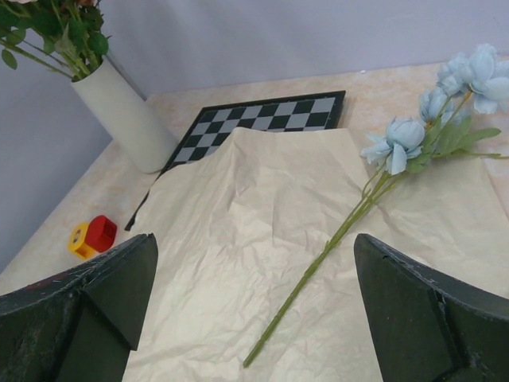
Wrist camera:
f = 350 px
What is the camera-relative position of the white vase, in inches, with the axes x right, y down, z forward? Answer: (-9.4, -5.3, 23.8)
